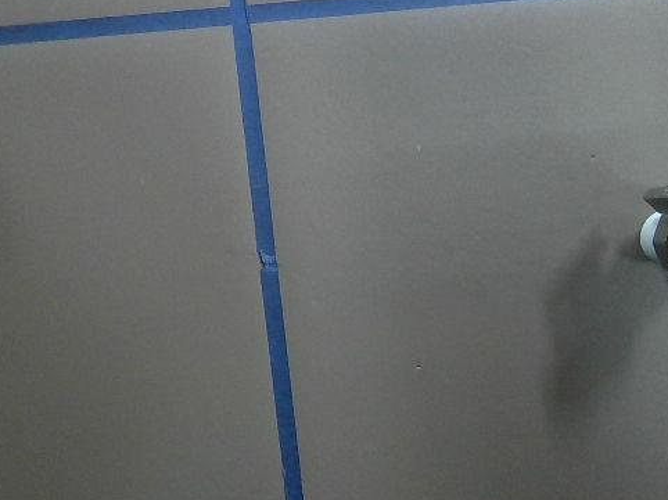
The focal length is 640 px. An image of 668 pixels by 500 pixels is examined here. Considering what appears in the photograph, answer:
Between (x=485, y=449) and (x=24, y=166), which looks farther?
(x=485, y=449)

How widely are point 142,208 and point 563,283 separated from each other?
23.9 centimetres

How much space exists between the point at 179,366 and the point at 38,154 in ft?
0.445

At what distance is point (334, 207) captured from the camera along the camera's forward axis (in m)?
0.355

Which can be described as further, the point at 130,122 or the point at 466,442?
the point at 466,442

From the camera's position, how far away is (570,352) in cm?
37.3

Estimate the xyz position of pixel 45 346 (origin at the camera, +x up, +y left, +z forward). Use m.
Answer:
(-0.052, 0.154, 0.344)

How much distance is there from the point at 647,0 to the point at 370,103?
170 millimetres

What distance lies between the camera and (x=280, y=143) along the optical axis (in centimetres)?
35.0

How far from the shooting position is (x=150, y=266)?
34.7 cm

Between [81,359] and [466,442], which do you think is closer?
[81,359]

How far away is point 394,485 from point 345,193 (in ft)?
0.546

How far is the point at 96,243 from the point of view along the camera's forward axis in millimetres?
343

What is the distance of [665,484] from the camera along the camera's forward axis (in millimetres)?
384

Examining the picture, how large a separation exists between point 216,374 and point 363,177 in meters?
0.135

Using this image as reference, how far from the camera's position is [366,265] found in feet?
1.176

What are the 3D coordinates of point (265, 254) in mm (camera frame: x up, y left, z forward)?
(-2, 38, 352)

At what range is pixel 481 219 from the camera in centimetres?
36.3

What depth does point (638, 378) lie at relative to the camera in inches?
14.88

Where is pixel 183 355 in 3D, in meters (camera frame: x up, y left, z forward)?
(-0.057, 0.082, 0.352)
